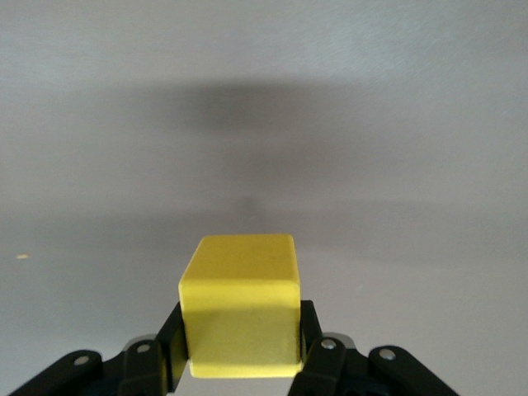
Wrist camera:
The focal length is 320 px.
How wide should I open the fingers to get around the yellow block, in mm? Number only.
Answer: 49
